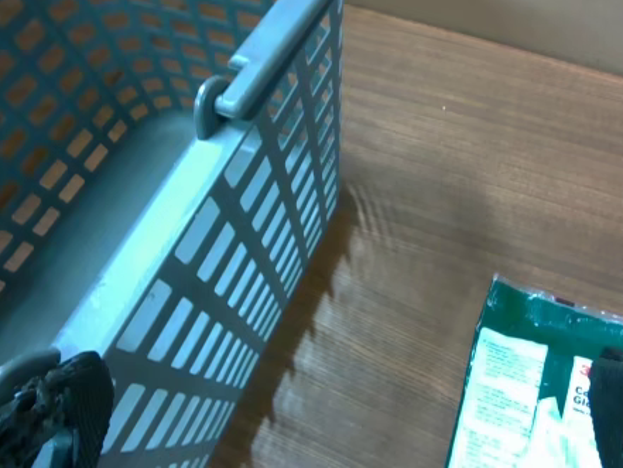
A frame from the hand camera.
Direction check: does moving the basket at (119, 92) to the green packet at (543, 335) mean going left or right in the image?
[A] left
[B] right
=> [B] right
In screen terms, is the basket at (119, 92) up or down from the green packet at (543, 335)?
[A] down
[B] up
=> [B] up
